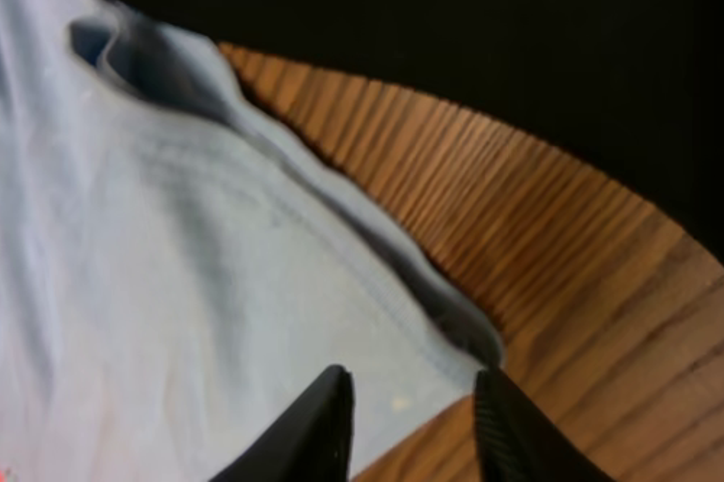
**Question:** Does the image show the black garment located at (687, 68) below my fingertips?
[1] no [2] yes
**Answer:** 1

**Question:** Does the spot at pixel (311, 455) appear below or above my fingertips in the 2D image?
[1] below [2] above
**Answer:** 1

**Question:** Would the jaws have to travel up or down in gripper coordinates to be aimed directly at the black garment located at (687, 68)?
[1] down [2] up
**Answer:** 2

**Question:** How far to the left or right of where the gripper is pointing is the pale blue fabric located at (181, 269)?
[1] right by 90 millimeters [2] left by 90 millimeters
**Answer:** 2

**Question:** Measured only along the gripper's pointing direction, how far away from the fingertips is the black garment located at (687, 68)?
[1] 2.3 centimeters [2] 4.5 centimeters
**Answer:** 1

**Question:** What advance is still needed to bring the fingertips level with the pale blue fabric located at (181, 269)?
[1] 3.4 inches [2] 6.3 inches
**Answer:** 1

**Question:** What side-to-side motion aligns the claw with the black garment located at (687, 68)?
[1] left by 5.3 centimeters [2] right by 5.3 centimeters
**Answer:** 2

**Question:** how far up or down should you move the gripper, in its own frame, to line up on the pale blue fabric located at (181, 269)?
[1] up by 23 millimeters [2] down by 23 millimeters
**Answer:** 2

